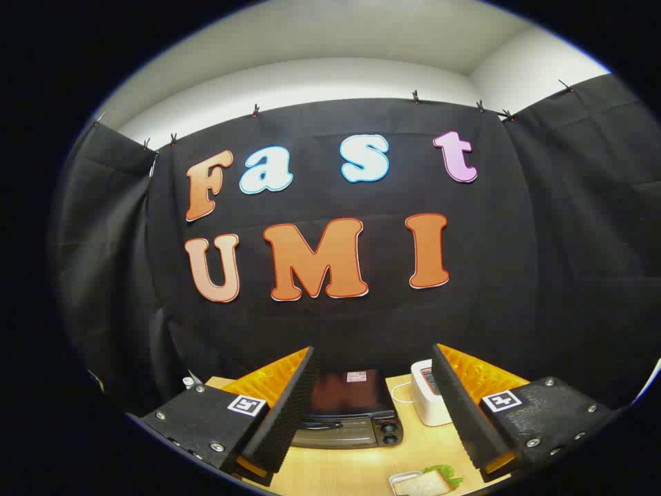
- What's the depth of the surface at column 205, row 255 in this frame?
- Somewhere near 856 mm.
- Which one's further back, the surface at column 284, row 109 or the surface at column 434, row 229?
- The surface at column 284, row 109, I'd say.
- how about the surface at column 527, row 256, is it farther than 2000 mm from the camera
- No
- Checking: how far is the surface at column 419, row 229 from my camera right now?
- The camera is 759 mm from the surface at column 419, row 229.
